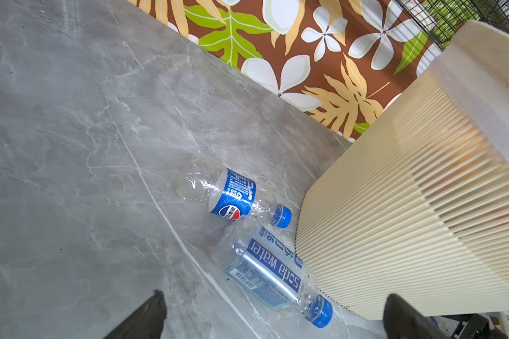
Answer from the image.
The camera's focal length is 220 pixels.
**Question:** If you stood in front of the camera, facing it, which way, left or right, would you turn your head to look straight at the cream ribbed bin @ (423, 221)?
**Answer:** Left

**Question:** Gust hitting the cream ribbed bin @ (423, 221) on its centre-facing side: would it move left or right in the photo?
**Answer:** Right

